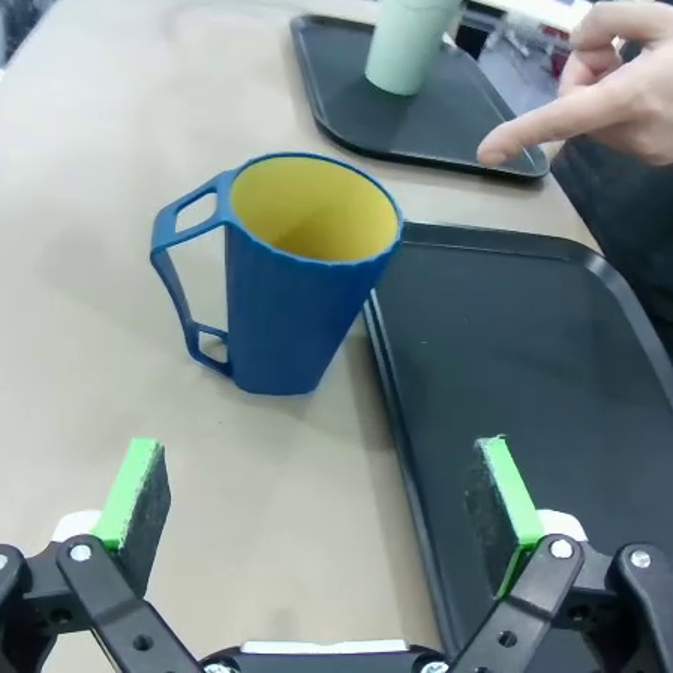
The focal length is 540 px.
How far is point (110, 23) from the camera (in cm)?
57.8
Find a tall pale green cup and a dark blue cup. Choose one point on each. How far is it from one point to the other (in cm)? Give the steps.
Tall pale green cup: at (412, 21), depth ≈ 50.7 cm
Dark blue cup: at (285, 272), depth ≈ 21.6 cm
Difference in the image plane ≈ 31.9 cm
Depth difference = 50.7 − 21.6 = 29.1 cm
Total distance = √(difference in the image plane² + depth difference²) = √(31.9² + 29.1²) = 43.2 cm
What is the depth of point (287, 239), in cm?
28.8
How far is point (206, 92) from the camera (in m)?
0.50
